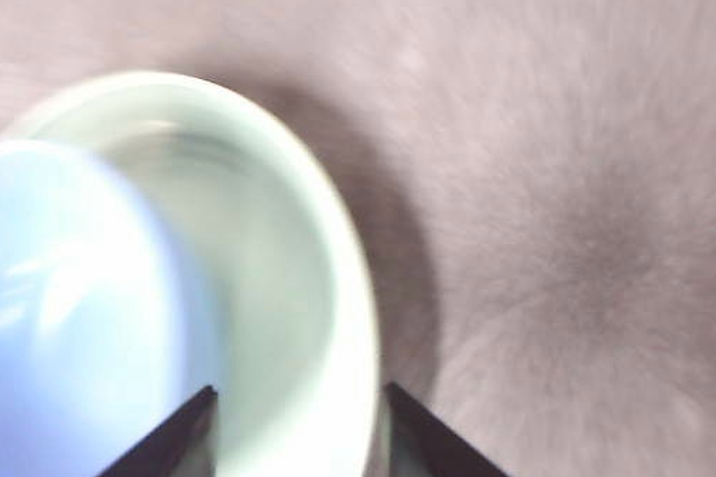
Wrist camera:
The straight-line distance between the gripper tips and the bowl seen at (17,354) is 158mm.
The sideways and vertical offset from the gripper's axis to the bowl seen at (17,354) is 105mm to the left and 50mm down.
